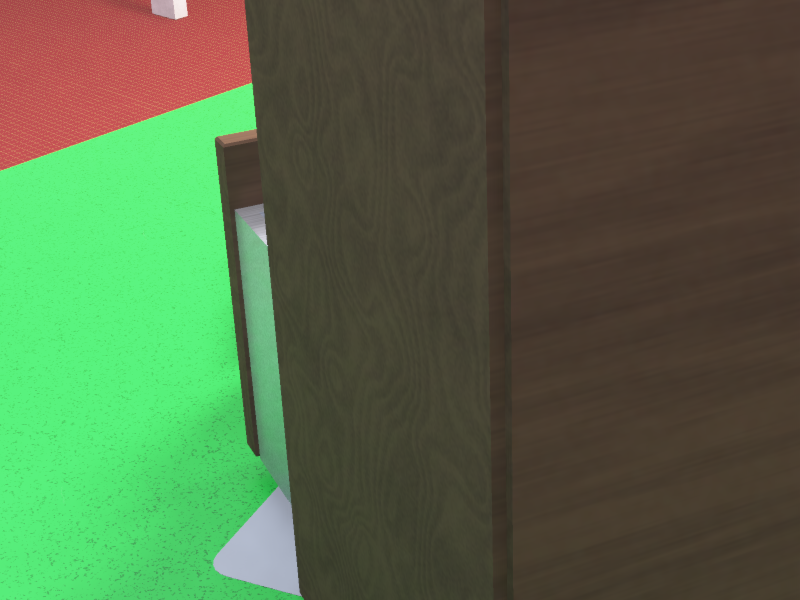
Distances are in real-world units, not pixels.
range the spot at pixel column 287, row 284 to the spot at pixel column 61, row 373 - 29.0 centimeters
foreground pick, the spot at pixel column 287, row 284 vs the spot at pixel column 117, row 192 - The spot at pixel column 287, row 284
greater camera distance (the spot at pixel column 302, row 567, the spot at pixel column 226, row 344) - The spot at pixel column 226, row 344
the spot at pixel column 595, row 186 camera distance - 34.1 centimeters
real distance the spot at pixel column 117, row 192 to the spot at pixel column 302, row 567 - 45.9 centimeters
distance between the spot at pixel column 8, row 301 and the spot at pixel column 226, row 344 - 14.5 centimeters
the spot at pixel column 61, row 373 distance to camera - 75.2 centimeters
